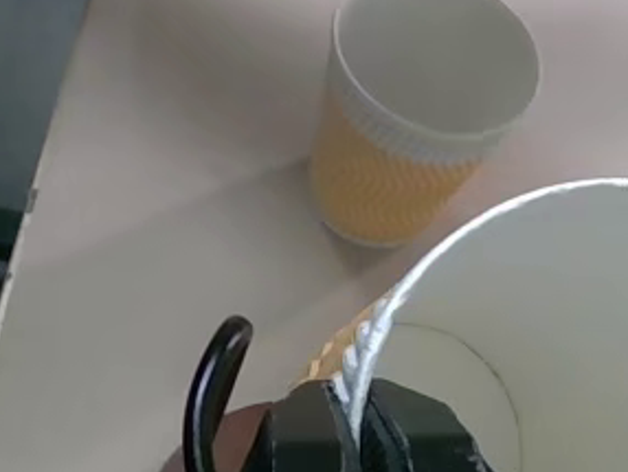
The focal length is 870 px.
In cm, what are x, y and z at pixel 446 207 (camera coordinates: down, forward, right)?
(-1.1, 36.3, 5.4)

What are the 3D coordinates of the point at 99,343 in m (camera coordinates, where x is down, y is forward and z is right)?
(0.038, 0.301, -0.075)

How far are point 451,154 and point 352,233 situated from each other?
6.8 centimetres

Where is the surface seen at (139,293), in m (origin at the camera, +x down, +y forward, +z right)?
(0.021, 0.315, -0.063)

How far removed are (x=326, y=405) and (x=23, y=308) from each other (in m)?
0.24

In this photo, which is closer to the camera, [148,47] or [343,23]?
[343,23]

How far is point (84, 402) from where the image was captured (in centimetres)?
28.9

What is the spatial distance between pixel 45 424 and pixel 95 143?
116mm

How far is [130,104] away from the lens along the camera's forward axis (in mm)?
356

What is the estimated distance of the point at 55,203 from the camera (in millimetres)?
325

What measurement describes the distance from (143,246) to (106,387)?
0.189 ft

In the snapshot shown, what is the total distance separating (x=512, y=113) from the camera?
0.30 metres

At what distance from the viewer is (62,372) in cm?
29.3

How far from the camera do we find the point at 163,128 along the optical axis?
0.35 meters

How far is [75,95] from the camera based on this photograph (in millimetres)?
352

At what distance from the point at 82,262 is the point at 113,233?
0.055 feet

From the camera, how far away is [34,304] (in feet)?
0.99

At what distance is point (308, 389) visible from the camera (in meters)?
0.09
